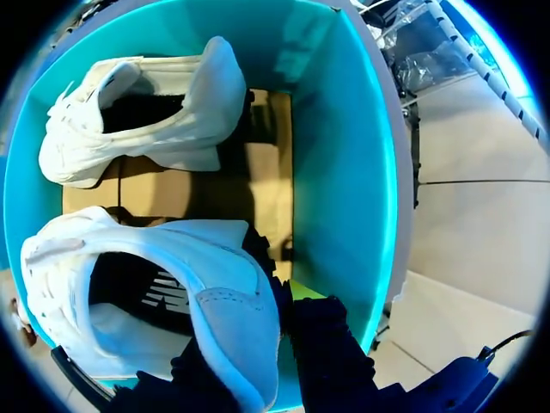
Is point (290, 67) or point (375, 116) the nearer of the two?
point (375, 116)

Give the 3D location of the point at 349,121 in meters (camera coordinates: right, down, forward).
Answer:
(0.047, -0.055, 0.095)

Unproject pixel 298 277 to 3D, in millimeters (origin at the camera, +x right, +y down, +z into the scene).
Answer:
(27, 73, 189)

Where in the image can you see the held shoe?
(173,301)

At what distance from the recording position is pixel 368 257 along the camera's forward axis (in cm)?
8.4

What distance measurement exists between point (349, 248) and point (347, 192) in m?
0.03

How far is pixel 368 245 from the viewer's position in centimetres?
8.5

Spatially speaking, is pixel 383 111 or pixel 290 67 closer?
pixel 383 111

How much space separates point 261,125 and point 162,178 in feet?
0.42

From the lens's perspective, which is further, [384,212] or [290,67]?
[290,67]

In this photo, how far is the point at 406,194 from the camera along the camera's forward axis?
252 mm

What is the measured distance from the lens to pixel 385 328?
46.02 inches

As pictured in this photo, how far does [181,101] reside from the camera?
0.427 ft

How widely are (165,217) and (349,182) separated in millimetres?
182

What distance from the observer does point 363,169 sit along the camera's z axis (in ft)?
0.29

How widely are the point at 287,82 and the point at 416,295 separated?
4.734 ft

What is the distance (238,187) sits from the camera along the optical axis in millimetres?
191

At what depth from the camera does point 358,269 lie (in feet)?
0.30
